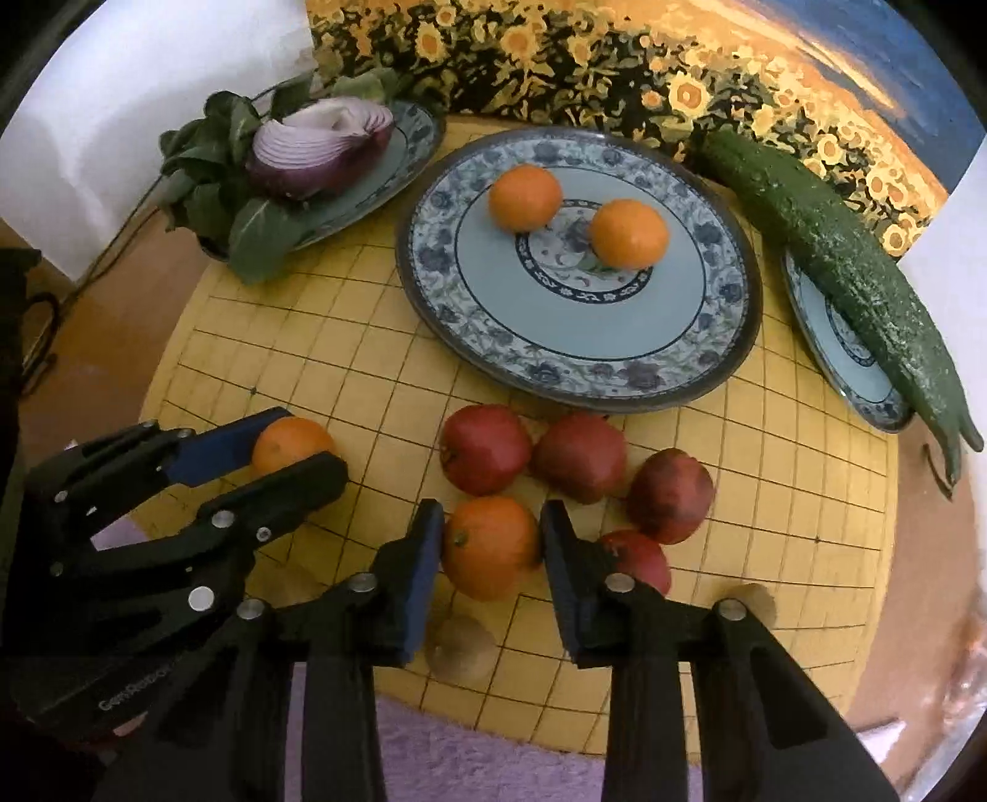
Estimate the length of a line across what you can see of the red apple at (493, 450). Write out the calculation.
Real size ≈ 3.0 cm
Opposite edges: (440, 450), (531, 450)
Size in pixels = 531 − 440 = 91 px
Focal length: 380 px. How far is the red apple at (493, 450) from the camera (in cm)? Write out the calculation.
Depth = focal length × real size / size in pixels = 380 × 3.0 / 91 = 12.5 cm
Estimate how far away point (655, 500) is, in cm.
11.5
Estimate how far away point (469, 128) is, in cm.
20.5
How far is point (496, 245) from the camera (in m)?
0.166
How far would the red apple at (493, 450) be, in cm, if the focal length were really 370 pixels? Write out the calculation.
Depth = focal length × real size / size in pixels = 370 × 3.0 / 91 = 12.2 cm
